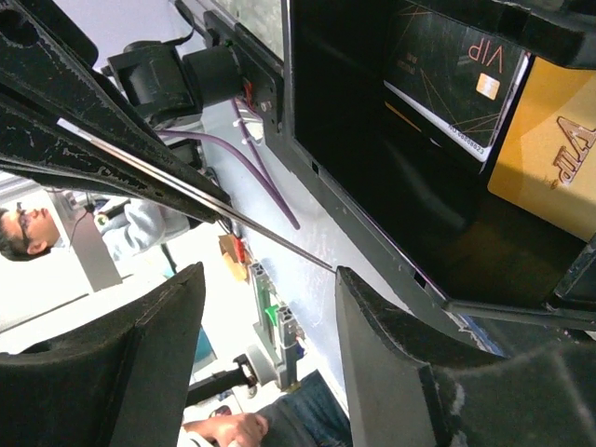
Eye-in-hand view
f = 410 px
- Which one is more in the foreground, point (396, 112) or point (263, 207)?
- point (396, 112)
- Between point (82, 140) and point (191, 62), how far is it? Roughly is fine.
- about 363 millimetres
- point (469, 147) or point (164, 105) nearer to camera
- point (469, 147)
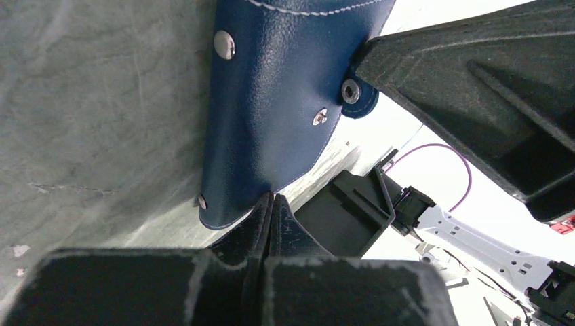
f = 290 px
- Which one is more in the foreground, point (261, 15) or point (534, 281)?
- point (261, 15)
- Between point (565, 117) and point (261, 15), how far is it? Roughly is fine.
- about 107 millimetres
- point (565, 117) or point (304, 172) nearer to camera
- point (565, 117)
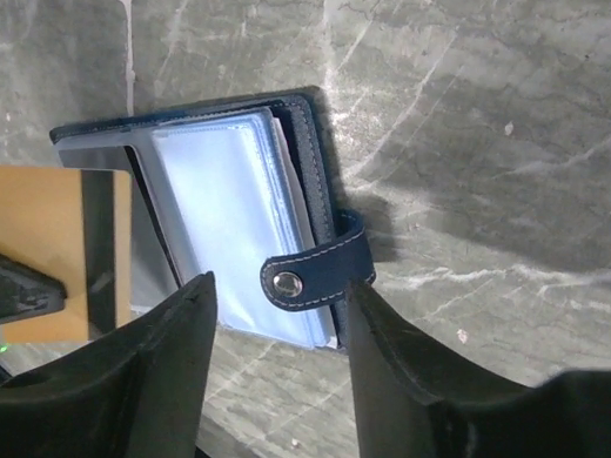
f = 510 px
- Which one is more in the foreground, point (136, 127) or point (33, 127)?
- point (136, 127)
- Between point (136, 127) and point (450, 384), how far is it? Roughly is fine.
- about 176 millimetres
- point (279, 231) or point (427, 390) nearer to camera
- point (427, 390)
